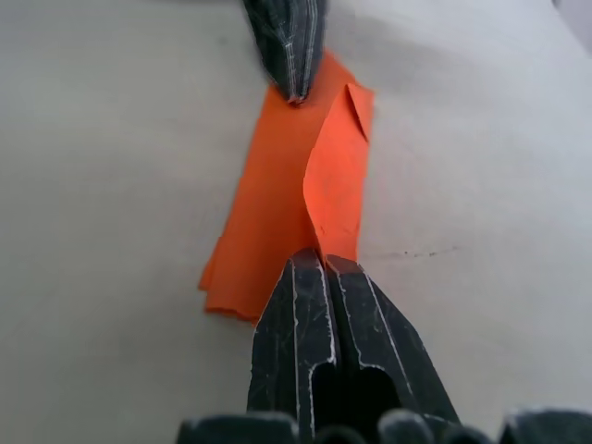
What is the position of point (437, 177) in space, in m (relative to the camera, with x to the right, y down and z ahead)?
(0.051, -0.016, 0.132)

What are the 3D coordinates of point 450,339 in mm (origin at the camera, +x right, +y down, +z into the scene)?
(43, 33, 101)

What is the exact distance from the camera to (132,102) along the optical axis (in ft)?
0.358

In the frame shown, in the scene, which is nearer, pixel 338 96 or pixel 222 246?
pixel 222 246

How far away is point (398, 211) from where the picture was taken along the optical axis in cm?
12.0

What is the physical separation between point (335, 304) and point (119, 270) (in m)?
0.053

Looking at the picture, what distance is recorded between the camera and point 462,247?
120 millimetres

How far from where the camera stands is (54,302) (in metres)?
0.078

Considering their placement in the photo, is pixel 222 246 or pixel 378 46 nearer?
pixel 222 246

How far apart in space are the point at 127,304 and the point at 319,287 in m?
0.045

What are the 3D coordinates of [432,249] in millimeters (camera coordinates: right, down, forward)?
(43, 9, 116)

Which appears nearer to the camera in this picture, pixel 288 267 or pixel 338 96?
pixel 288 267

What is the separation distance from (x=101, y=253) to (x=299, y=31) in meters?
0.099

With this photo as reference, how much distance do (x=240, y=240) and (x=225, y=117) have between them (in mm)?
42

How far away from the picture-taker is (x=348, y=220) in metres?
0.116

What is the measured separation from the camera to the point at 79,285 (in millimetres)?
82

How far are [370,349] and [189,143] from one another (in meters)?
0.079

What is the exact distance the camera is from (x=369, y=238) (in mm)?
111

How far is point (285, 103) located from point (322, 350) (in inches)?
3.69

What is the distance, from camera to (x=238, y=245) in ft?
0.335

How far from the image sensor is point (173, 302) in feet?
0.284
